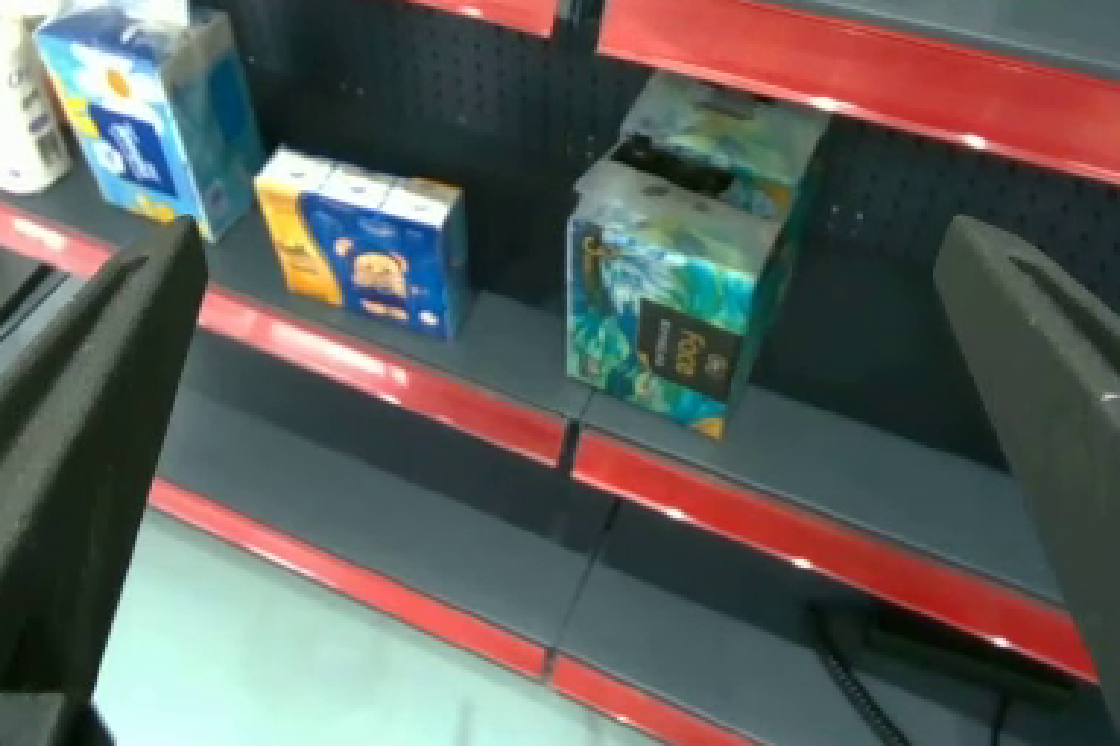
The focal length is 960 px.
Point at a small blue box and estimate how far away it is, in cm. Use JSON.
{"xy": [144, 77], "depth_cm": 74.4}
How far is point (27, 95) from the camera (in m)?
0.854
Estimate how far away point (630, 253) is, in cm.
62.5
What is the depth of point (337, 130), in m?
0.950
